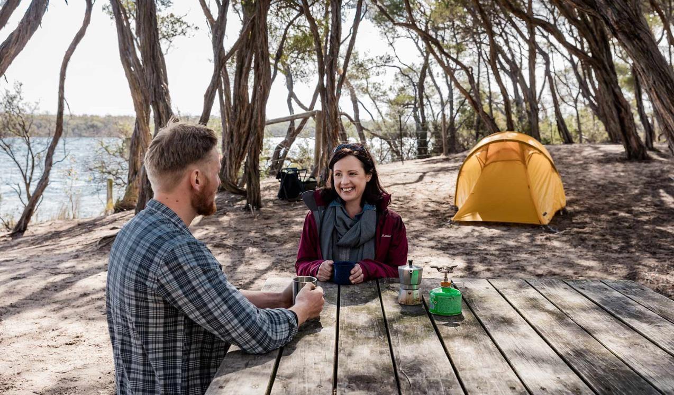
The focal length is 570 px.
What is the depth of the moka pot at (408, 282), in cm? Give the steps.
Endpoints: (410, 259), (410, 305)
Actual size ~ 17.5 cm
Size in pixels = 305 - 259 = 46 px
Distance from the camera = focal length * actual size / size in pixels = 570 * 17.5 / 46 = 216.8 cm
